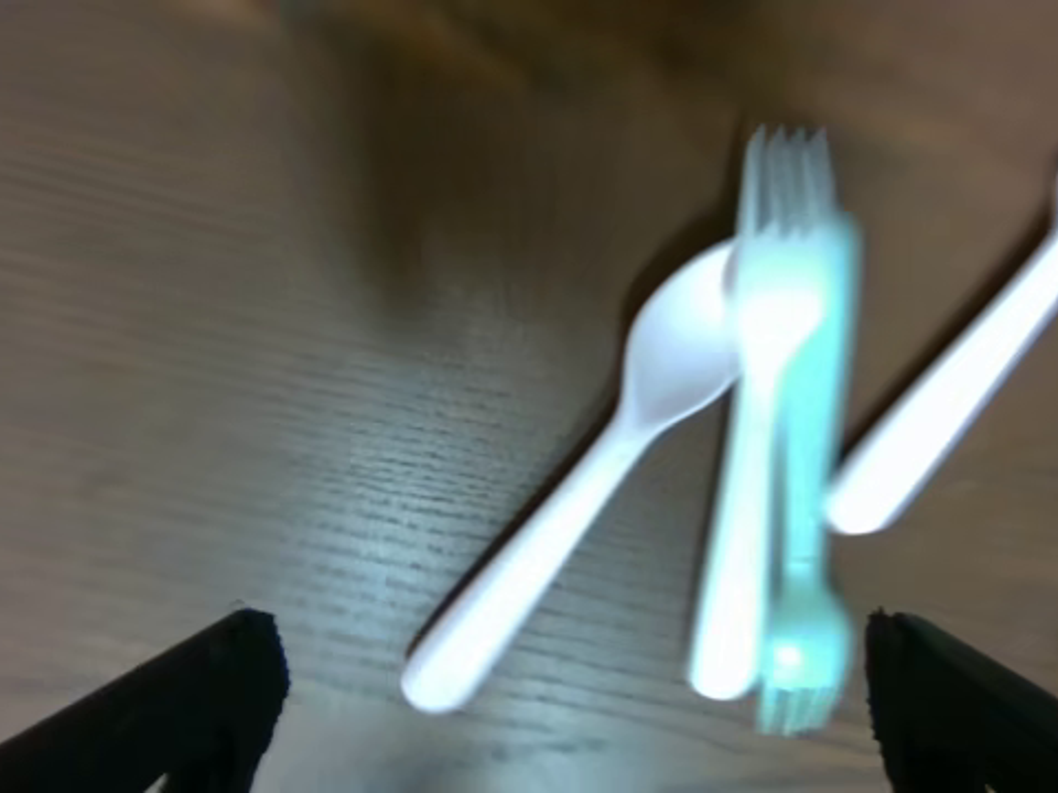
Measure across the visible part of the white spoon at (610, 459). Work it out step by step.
Physical size ≈ 14.3 cm
Edges: (444, 709), (724, 290)
Apparent size = √((724 - 444)² + (709 - 290)²) = 504 px
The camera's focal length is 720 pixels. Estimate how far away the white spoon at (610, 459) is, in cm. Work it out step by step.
Depth = focal length · physical size / apparent size = 720 · 14.3 / 504 = 20.4 cm
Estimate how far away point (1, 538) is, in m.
0.19
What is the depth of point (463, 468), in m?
0.20
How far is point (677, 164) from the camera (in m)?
0.18
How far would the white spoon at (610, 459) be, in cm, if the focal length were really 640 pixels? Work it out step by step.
Depth = focal length · physical size / apparent size = 640 · 14.3 / 504 = 18.2 cm
